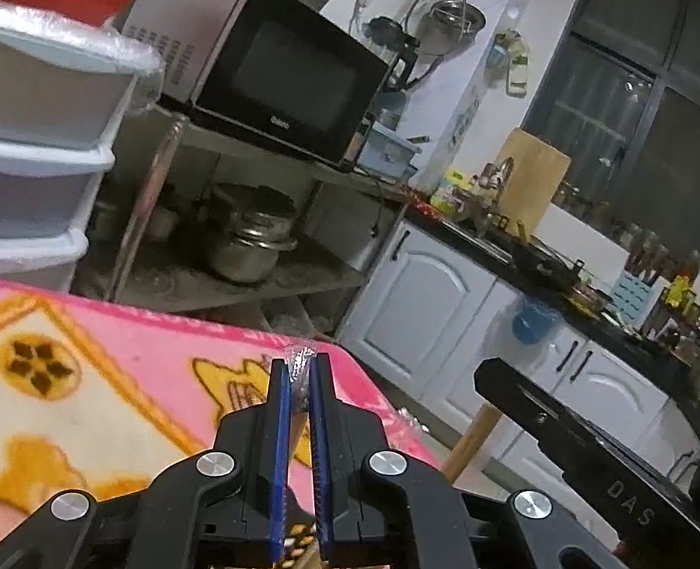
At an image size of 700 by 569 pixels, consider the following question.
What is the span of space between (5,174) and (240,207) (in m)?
0.584

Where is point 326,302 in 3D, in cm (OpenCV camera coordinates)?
(-9.1, 7.0, 182.3)

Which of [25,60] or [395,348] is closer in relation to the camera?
[25,60]

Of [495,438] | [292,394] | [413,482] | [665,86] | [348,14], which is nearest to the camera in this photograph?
[413,482]

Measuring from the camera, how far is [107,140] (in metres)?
0.639

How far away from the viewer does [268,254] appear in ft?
3.622

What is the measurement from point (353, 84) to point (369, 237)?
3.044ft

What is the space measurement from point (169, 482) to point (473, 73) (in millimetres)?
2100

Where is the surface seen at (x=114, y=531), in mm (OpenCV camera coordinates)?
(-38, 42, 63)

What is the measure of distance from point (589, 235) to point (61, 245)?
6.727 feet

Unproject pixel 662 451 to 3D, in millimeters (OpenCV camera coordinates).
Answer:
(1036, 543, 1189)

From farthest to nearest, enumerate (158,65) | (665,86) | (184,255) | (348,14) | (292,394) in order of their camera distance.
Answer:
1. (665,86)
2. (348,14)
3. (184,255)
4. (158,65)
5. (292,394)

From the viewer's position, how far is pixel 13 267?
0.553 meters

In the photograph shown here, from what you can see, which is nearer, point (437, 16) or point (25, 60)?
point (25, 60)

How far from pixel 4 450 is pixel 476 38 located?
6.962 feet

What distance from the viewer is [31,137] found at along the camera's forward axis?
49.5 centimetres

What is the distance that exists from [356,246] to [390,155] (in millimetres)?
435

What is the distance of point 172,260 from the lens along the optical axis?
3.371ft

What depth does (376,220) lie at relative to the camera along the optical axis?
5.742ft

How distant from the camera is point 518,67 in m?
1.994

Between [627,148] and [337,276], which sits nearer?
[337,276]

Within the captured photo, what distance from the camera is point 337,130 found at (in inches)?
36.81

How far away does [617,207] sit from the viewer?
1.980m
